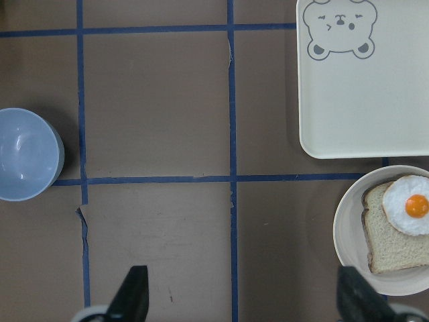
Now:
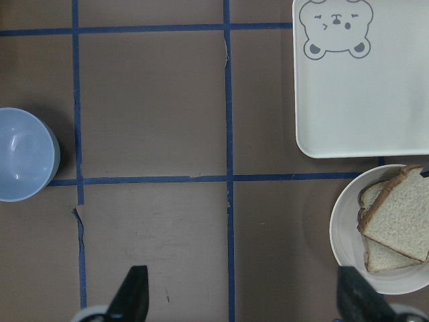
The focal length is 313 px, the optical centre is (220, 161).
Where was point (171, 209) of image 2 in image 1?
[174, 209]
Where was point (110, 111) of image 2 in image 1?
[114, 112]
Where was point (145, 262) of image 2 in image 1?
[148, 262]
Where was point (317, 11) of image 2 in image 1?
[321, 12]
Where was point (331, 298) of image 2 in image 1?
[334, 299]
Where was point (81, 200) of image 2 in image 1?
[85, 200]
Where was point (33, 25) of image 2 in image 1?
[38, 26]
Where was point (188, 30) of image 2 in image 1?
[191, 31]
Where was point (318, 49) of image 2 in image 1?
[322, 50]
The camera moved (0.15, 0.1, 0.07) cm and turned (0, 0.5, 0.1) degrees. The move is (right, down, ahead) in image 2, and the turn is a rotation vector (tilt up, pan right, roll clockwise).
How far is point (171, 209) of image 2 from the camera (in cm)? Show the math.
Match in image 1: (174, 209)
Lens distortion: small
Without the rotation = (174, 209) rotated by (0, -0.5, -0.1) degrees = (171, 209)
Parallax in x = 171 - 171 = 0 px, too small to triangulate
Estimated depth ≈ 49.8 cm
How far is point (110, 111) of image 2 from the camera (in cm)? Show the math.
Match in image 1: (114, 112)
Lens distortion: small
Without the rotation = (114, 112) rotated by (0, -0.5, -0.1) degrees = (111, 112)
Parallax in x = 111 - 110 = 1 px, too small to triangulate
Estimated depth ≈ 49.0 cm
